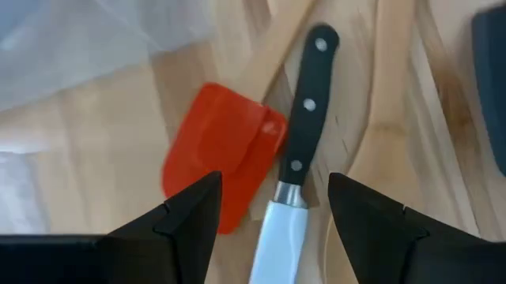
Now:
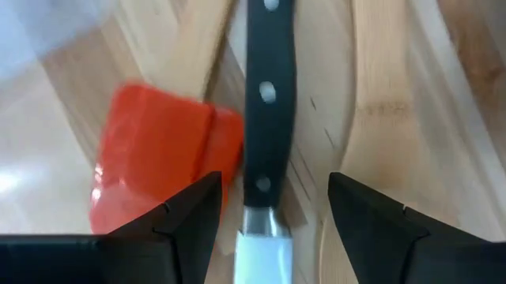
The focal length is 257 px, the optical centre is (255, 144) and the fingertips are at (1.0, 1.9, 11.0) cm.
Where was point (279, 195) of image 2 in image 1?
[305, 177]
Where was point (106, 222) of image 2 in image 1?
[173, 183]
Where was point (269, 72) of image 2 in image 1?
[311, 93]
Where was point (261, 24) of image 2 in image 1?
[311, 62]
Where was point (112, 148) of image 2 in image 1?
[189, 128]
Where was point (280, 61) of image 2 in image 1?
[319, 86]
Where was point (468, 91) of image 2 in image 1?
[446, 129]
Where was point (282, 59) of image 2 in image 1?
[322, 86]
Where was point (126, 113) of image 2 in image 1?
[204, 104]
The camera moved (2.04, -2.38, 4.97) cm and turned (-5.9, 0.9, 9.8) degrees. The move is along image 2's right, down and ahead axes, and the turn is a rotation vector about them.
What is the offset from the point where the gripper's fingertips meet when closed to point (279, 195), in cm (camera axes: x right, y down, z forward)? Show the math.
Same point in image 1: (305, 177)
Lens distortion: small
Corrected for the turn = (305, 177) rotated by (5.9, -0.9, -9.8) degrees = (303, 142)
Disparity in y = 142 − 195 = -53 px
Pixels from centre = 142 − 144 = -2 px
Depth = (focal length × move down − pixels from centre × move ahead) ÷ disparity = (257 × (-2.38) − (-2) × 4.97) ÷ (-53) = (-611.66 − (-9.94)) ÷ (-53) = -601.72 ÷ (-53) = 11.4 cm
Right of the camera = (x − centre x) × depth ÷ focal length = (279 − 255) × 11.4 ÷ 257 = 1.1 cm
Down from the camera = (y − centre y) × depth ÷ focal length = (195 − 144) × 11.4 ÷ 257 = 2.3 cm
From the fingertips = (right, down, depth) − fingertips = (1.1, 2.3, 11.4) − (1.0, 1.9, 11.0) = (0.1, 0.4, 0.4) cm
Is that point where the fingertips would close? yes
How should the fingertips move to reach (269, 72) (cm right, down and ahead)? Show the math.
Same point in image 1: (311, 93)
Lens distortion: small
Corrected for the turn = (311, 93) rotated by (5.9, -0.9, -9.8) degrees = (296, 56)
Disparity in x = 296 − 269 = 27 px
Pixels from centre = 296 − 255 = 41 px
Depth = (focal length × move right − pixels from centre × move ahead) ÷ disparity = (257 × 2.04 − 41 × 4.97) ÷ 27 = (524.28 − 203.77) ÷ 27 = 320.51 ÷ 27 = 11.9 cm
Right of the camera = (x − centre x) × depth ÷ focal length = (269 − 255) × 11.9 ÷ 257 = 0.6 cm
Down from the camera = (y − centre y) × depth ÷ focal length = (72 − 144) × 11.9 ÷ 257 = -3.3 cm
From the fingertips = (right, down, depth) − fingertips = (0.6, -3.3, 11.9) − (1.0, 1.9, 11.0) = (-0.4, -5.2, 0.9) cm
Is that point where the fingertips would close? no
